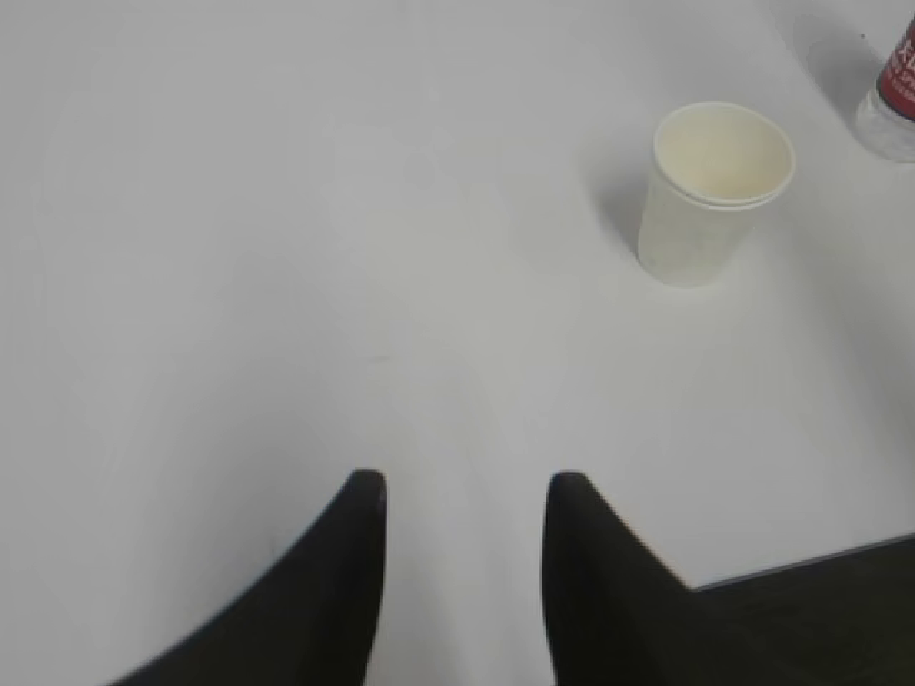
Q1. what's the x/y/z offset of the cup from the fingertips in cm? camera axes: x right, y down, z forward
A1. (14.6, -11.8, 27.1)

Q2. Give the 3D coordinates of the bottle relative to the camera origin, in cm, with the axis convention x right, y down, z forward.
A2. (26.6, -12.3, 44.3)

